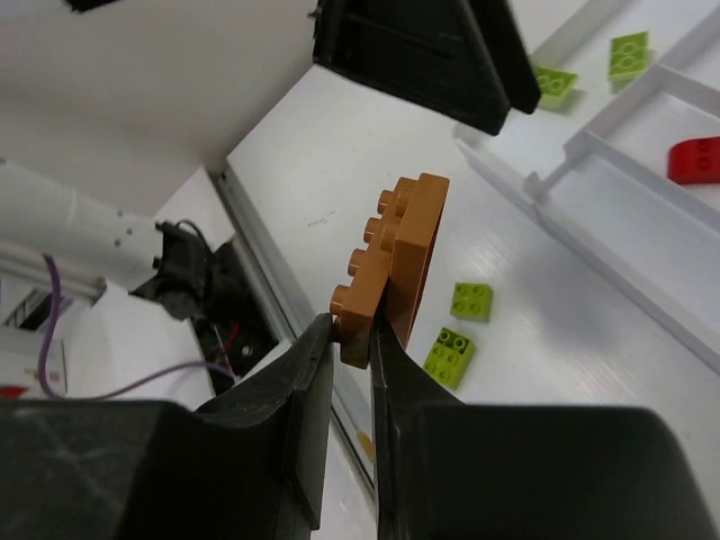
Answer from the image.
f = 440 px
**the depth at the surface at (592, 174)? (Unit: mm)**
405 mm from the camera.

**Could you check which is nearer to the camera, the surface at (19, 101) or the surface at (542, 253)?**
It looks like the surface at (542, 253) is nearer.

**How much farther off is the surface at (197, 172) than the surface at (548, 200)? (Unit: mm)**
332 mm more distance.

**What is the Euclidean distance between the surface at (542, 253) and the surface at (592, 174)? (Unit: mm)**
Best guess: 86 mm.

